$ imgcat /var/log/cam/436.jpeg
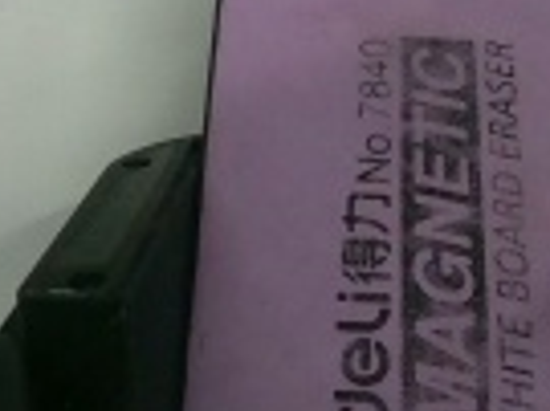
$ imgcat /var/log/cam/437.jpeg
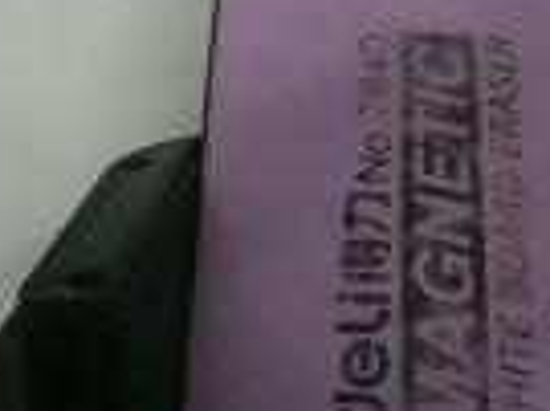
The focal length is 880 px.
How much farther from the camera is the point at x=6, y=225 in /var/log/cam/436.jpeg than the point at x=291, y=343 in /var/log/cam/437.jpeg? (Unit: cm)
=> 4.3 centimetres
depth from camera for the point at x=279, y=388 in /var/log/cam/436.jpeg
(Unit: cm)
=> 7.7 centimetres
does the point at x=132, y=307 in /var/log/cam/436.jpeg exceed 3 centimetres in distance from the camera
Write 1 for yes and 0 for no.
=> 1
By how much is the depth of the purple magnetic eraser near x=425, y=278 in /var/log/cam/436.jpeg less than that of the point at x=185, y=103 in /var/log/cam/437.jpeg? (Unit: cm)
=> 5.3 centimetres
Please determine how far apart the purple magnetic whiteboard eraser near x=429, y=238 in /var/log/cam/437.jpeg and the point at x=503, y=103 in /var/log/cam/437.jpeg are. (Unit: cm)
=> 1.6 centimetres
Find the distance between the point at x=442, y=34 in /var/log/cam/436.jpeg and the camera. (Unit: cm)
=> 9.0 centimetres
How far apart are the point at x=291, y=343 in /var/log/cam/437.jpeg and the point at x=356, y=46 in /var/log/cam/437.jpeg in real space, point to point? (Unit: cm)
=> 3.1 centimetres
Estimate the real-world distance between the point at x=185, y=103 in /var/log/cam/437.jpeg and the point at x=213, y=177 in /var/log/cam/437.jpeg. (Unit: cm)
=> 5.1 centimetres
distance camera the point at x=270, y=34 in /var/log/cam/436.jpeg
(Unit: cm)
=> 9.0 centimetres
